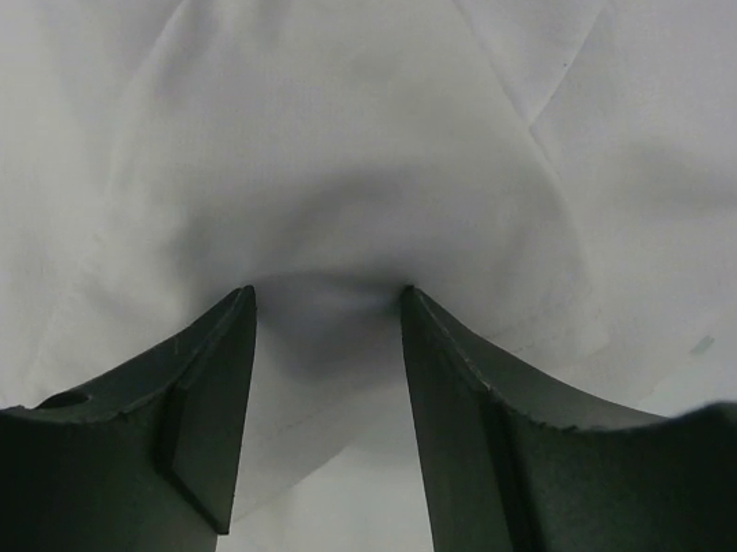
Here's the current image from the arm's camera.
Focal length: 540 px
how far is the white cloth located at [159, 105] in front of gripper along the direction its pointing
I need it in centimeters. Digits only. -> 3.4
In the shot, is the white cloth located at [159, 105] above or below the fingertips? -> above
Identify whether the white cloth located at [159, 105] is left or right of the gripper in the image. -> left
